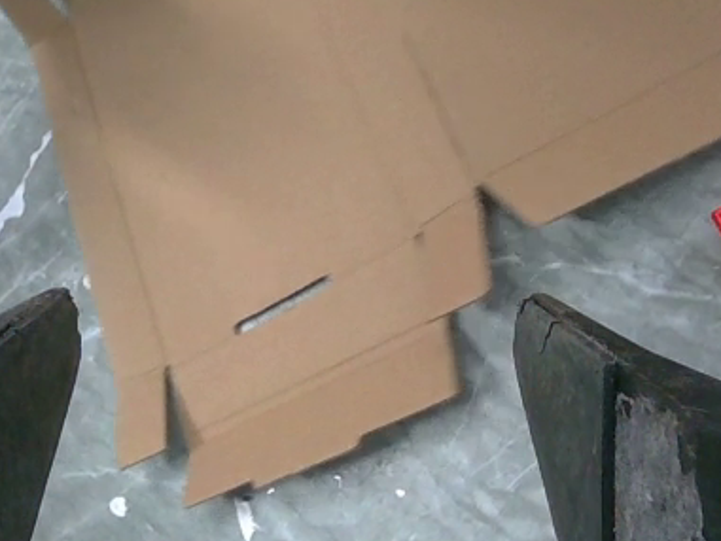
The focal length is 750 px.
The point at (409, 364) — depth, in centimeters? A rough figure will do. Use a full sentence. The distance from the camera to the point at (409, 364) is 27 cm.
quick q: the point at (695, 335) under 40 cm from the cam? Yes.
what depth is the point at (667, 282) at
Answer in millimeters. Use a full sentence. The range from the camera to the point at (667, 282) is 232 mm.
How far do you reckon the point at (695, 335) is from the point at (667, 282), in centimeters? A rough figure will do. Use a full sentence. Between the point at (695, 335) and the point at (667, 282), the distance is 2 cm.
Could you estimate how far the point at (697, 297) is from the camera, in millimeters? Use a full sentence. Looking through the camera, the point at (697, 297) is about 227 mm away.
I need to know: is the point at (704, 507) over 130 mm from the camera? No.
